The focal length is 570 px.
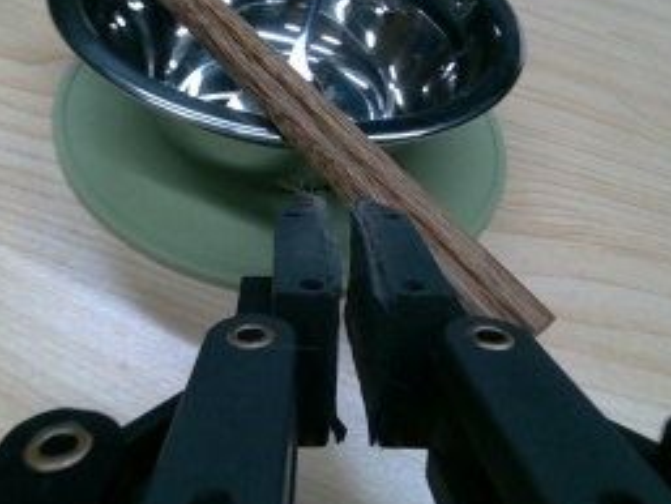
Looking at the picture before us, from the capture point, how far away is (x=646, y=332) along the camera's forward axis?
0.177 meters

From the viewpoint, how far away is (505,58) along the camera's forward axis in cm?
16.0

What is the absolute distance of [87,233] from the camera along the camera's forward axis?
159 mm

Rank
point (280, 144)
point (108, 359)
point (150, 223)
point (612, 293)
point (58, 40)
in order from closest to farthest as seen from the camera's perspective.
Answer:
point (280, 144) < point (108, 359) < point (150, 223) < point (612, 293) < point (58, 40)

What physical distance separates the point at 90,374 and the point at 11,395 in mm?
18

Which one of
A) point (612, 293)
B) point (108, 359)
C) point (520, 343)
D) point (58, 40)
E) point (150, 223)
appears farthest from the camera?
point (58, 40)

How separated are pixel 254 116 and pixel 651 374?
0.133 m

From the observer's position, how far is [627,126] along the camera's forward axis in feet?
0.801

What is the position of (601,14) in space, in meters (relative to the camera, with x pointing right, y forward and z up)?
(0.141, 0.307, 0.127)

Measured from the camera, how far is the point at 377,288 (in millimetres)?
82

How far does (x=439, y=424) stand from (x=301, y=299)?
2.5 cm

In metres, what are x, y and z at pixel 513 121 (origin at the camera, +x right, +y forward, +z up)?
(0.070, 0.231, 0.053)

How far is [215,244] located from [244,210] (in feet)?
0.050

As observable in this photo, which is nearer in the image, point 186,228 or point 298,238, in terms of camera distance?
point 298,238

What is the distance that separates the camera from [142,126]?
0.183 meters

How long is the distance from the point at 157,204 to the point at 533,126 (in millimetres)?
152

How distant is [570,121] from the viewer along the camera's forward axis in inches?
9.39

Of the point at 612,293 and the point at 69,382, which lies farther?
the point at 612,293

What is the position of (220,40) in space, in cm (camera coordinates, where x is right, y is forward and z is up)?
(-2.9, 13.7, 5.2)

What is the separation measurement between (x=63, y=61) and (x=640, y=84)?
0.821 ft

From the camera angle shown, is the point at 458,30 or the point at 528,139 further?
the point at 528,139

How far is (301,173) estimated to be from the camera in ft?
0.535

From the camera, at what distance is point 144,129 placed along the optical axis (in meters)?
0.183
